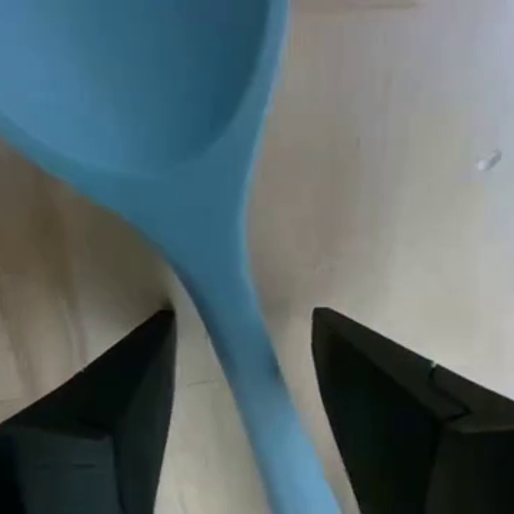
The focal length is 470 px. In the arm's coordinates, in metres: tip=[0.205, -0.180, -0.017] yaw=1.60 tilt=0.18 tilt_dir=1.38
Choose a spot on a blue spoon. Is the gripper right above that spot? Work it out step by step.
Blue spoon: pixel (96, 72)
Where the gripper would land: (251, 332)
Offset right in the image ≈ -0.030 m
Offset up in the image ≈ 0.058 m
Image right, in the arm's axes = (cos(yaw), sin(yaw)) = (cos(1.60), sin(1.60)) = (-0.029, 1.000)
Image up, in the arm's axes = (-sin(yaw), cos(yaw)) = (-1.000, -0.029)
Move = offset right × image right + offset up × image up = -0.030 × (-0.029, 1.000) + 0.058 × (-1.000, -0.029) = (-0.057, -0.032) m
New position = tip + move = (0.205, -0.180) + (-0.057, -0.032) = (0.148, -0.212) m
Distance to move = √((-0.057)² + (-0.032)²) = 0.065 m
Lined up (within 0.02 m)? 0.065 ≥ 0.02, so no
